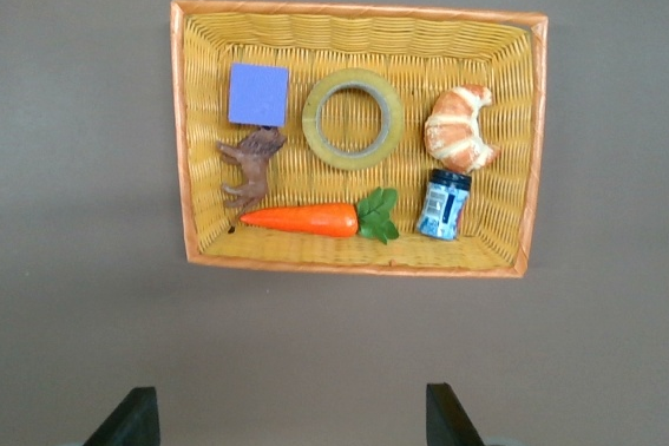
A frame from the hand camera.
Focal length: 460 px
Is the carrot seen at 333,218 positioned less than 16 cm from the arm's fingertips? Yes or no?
no
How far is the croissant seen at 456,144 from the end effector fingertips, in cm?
41.1 cm
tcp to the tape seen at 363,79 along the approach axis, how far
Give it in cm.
35.5 cm
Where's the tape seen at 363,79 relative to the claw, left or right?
right
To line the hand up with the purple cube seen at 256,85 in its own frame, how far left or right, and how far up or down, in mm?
left by 57 mm, up by 170 mm
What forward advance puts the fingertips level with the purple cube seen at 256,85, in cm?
34.2 cm
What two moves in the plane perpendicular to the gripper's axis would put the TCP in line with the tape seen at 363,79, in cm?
right by 5.8 cm, up by 17.9 cm
